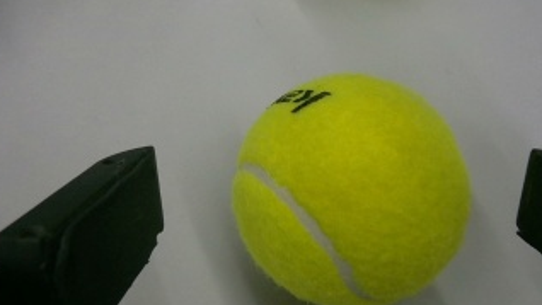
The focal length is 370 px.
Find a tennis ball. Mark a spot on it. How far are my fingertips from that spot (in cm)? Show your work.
Where the fingertips would meet: pixel (337, 159), depth ≈ 11.2 cm
Tennis ball: pixel (351, 181), depth ≈ 7.9 cm
Ahead = object depth − fingertip depth = 7.9 − 11.2 = -3.3 cm
Right of the fingertips ≈ 0.0 cm
Down from the fingertips ≈ 0.3 cm
Distance = √(ahead² + right² + down²) = √((-3.3)² + 0.0² + 0.3²) = 3.3 cm
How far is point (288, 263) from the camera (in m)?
0.086
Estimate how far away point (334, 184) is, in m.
0.079
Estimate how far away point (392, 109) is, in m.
0.086
